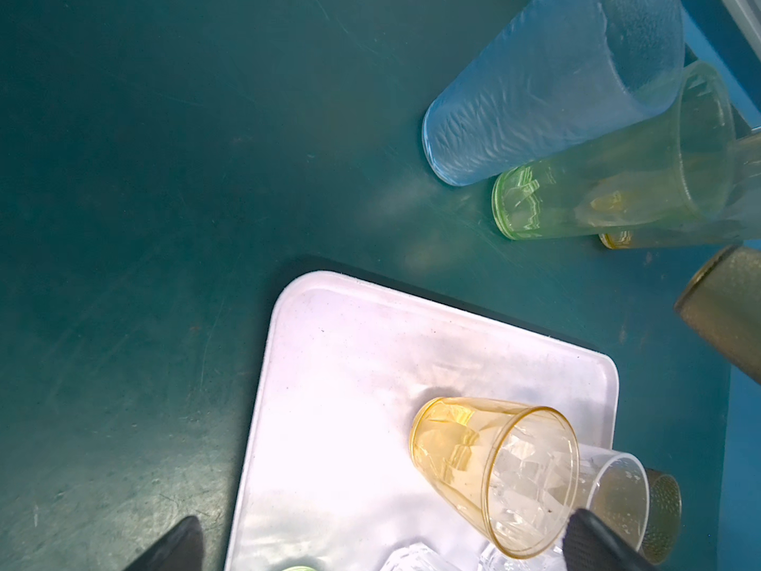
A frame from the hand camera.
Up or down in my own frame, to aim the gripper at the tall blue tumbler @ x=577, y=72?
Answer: Up.
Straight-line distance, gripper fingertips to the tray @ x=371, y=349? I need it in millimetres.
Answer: 164 mm.
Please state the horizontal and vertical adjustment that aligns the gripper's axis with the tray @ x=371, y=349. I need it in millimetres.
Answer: Left: 6 mm / down: 42 mm.
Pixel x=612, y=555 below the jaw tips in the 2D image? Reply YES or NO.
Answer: YES.
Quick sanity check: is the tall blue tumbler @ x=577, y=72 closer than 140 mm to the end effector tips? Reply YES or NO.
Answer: NO.
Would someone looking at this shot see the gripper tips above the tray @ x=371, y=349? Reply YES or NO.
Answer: NO.
